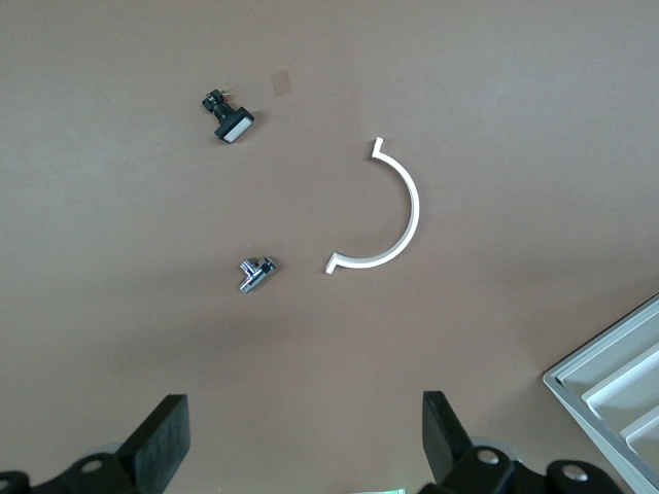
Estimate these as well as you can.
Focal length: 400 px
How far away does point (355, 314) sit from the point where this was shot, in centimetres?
Approximately 58.7 cm.
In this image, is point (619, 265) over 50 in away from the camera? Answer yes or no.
No.
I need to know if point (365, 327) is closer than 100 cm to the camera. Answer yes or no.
Yes.
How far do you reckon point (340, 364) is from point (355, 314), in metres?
Approximately 0.084 m.
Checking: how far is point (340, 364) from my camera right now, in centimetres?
Approximately 60.4 cm.
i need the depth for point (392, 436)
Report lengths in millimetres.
Approximately 625 mm.
